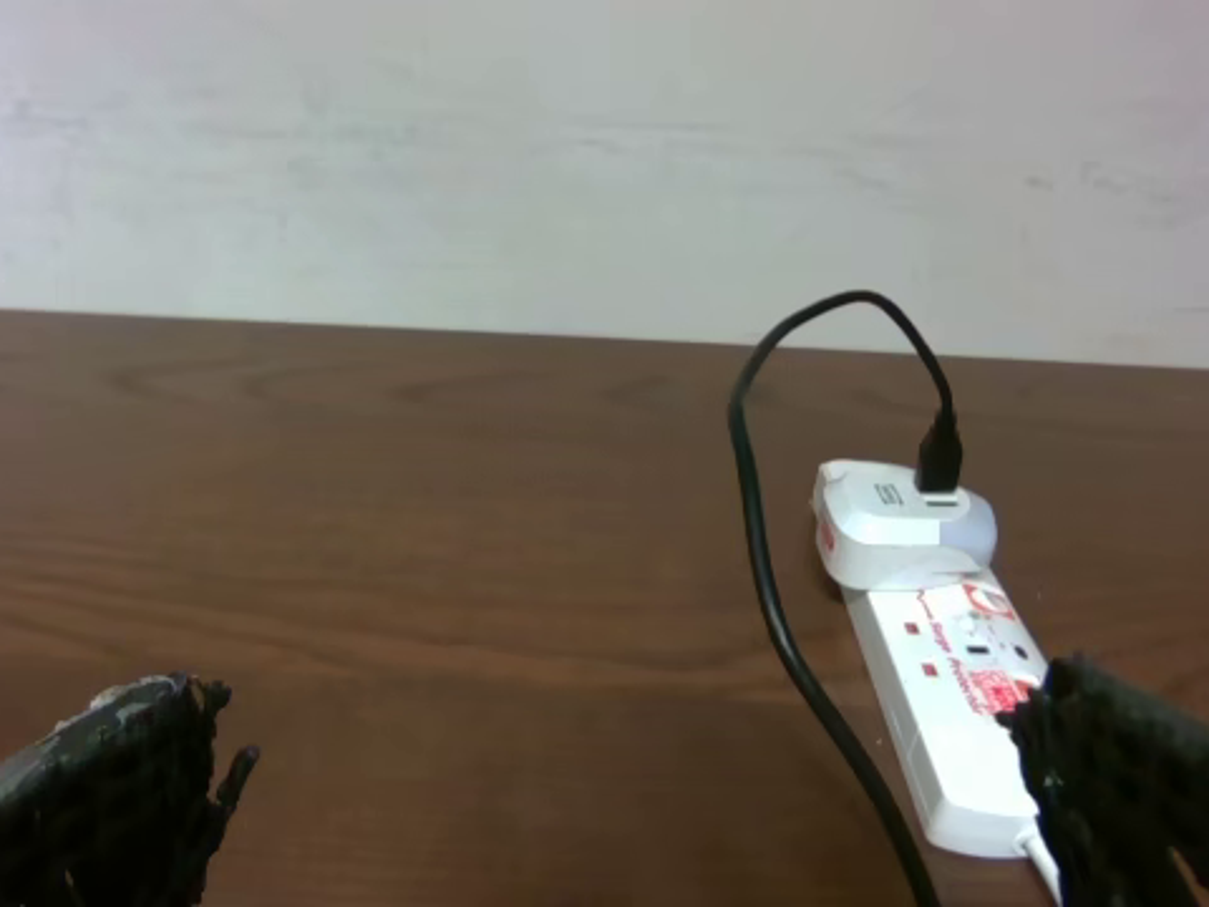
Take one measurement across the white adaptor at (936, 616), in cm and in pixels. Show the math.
Actual span ≈ 15.5 cm
Endpoints: (880, 465), (1026, 854)
Span in the image = √((1026 - 880)² + (854 - 465)²) = 415 px
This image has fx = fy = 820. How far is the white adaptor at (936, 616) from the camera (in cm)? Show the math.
Distance from the camera = focal length · actual span / span in the image = 820 · 15.5 / 415 = 30.6 cm
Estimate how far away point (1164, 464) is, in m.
0.489
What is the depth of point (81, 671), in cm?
32.1
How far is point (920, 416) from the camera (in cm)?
53.1
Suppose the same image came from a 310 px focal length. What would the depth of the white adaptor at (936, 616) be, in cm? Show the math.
Distance from the camera = focal length · actual span / span in the image = 310 · 15.5 / 415 = 11.6 cm
